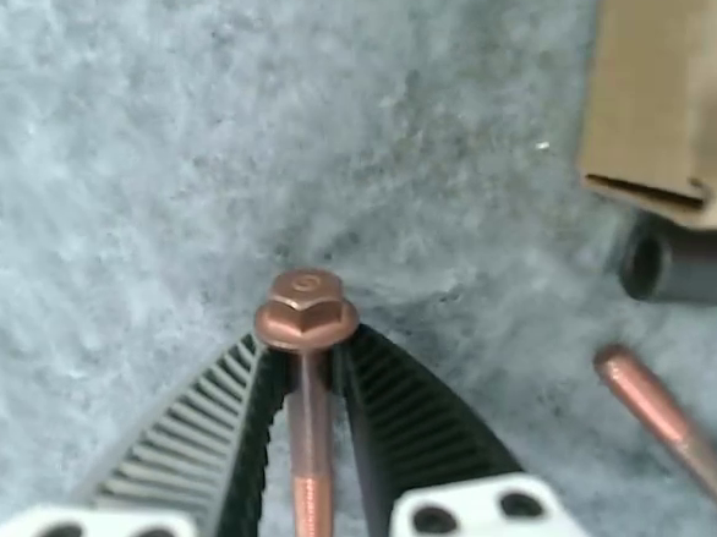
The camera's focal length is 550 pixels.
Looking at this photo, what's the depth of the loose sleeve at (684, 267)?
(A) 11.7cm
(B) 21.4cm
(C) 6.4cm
A
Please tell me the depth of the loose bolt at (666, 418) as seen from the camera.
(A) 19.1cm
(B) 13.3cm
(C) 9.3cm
B
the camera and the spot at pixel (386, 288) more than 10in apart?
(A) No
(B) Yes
A
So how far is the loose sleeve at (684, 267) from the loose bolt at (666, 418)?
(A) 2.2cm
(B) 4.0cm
B
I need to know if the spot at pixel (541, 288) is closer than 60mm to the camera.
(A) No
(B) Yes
A
